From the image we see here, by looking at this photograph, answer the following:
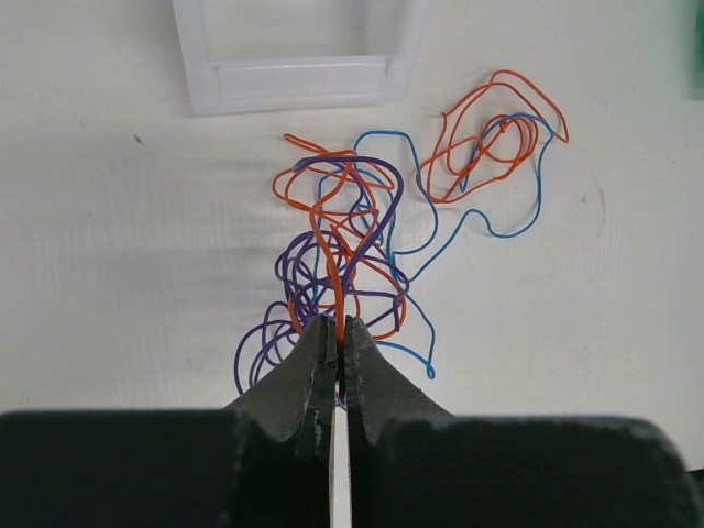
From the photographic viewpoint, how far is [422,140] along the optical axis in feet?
1.01

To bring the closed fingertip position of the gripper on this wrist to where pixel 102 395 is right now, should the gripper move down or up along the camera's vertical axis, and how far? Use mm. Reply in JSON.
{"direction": "down", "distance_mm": 57}

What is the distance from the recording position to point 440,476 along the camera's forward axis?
3.1 centimetres

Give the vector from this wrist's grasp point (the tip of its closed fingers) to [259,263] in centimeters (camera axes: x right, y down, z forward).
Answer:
(-5.3, -2.0, 14.0)

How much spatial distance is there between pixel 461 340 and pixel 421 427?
309 millimetres

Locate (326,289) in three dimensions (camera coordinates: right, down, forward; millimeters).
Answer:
(-16, 16, 296)

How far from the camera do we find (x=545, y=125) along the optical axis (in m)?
0.31

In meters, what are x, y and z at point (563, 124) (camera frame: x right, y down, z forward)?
(0.147, -0.097, 0.332)

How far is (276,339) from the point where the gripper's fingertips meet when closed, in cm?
15.0

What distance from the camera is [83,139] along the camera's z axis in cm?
25.8

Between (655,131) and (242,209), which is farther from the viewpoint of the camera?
(655,131)

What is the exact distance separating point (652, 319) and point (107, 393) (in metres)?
0.39

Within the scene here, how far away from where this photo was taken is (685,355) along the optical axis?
15.20 inches

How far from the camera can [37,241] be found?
258 millimetres

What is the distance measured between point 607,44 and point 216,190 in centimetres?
28.8

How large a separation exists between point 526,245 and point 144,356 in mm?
260

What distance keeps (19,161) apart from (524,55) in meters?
0.31

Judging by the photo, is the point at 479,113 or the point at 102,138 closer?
the point at 102,138

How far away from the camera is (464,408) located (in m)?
0.34

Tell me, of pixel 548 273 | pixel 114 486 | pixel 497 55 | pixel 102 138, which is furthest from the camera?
pixel 548 273

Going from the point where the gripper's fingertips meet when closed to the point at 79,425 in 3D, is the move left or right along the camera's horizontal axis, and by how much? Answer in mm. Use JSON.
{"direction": "left", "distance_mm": 16}

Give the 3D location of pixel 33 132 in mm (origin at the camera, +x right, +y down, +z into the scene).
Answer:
(-171, -70, 252)

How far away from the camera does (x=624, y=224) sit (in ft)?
1.17

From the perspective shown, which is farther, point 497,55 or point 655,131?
point 655,131

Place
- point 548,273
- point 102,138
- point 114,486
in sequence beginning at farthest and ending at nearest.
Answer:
point 548,273 → point 102,138 → point 114,486

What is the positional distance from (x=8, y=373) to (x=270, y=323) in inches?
5.78

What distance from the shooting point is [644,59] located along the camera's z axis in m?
0.34
